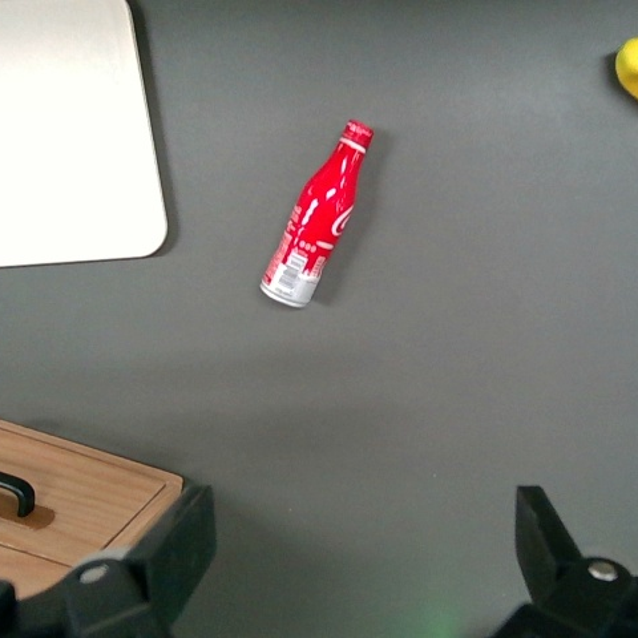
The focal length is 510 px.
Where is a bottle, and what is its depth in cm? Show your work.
Pixel: (322, 212)
Opposite edges: (281, 302), (361, 123)
Size in pixels = sqrt((361 - 281)**2 + (302 - 123)**2) = 196 px
Physical size ~ 18.7 cm
Depth = focal length * physical size / size in pixels = 510 * 18.7 / 196 = 48.7 cm
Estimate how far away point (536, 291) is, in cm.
53.6
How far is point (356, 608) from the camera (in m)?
0.638
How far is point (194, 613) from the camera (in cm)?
65.5
